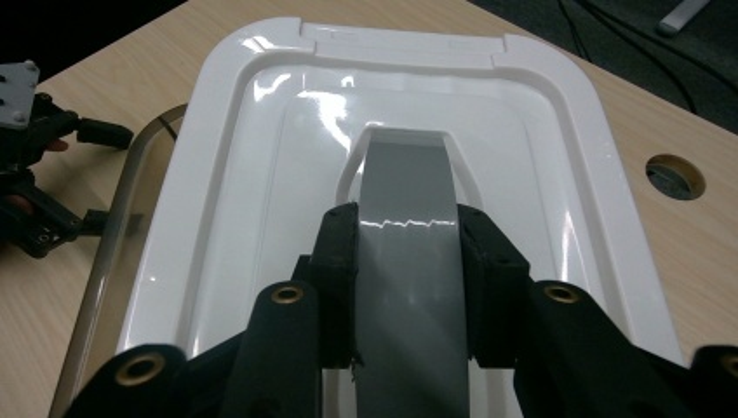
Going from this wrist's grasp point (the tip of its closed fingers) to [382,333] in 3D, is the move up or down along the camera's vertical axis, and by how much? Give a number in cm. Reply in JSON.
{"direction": "down", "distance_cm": 1.8}

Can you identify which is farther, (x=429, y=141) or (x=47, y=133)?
(x=47, y=133)

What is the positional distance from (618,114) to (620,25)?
54.75 inches

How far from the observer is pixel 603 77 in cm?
40.1

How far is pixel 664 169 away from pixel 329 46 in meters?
0.362

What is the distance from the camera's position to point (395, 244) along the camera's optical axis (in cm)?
8.8

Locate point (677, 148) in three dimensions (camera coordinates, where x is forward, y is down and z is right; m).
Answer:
(0.358, -0.059, 0.297)

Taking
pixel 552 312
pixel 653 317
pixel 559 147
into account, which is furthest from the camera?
pixel 559 147

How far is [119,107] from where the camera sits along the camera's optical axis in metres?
0.388

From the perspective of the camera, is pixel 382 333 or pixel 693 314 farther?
pixel 693 314

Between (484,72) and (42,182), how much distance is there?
399 millimetres

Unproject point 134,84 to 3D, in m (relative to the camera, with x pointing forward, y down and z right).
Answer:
(0.401, -0.134, -0.249)

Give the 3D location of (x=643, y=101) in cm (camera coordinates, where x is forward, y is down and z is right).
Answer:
(38.6, -11.1, 28.4)

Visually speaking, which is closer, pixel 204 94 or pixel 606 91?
pixel 204 94

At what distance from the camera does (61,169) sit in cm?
35.4

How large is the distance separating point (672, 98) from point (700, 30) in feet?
1.329

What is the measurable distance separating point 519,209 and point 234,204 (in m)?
0.108

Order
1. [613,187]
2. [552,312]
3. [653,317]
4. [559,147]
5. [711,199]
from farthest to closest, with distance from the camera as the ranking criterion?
[711,199] → [559,147] → [613,187] → [653,317] → [552,312]

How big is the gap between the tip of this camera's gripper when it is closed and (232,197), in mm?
65

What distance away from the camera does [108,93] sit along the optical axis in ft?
1.301

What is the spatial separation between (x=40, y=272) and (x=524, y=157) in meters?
0.363

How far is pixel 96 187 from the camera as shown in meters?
0.343

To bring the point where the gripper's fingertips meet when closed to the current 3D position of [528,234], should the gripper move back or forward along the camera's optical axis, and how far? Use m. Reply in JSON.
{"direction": "forward", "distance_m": 0.029}

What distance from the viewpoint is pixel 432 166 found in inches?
4.45

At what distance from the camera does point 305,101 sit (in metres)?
0.167

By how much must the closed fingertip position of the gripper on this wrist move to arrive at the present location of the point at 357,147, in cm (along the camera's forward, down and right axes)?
(4.8, -3.5, -1.3)

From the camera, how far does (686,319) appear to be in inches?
11.02
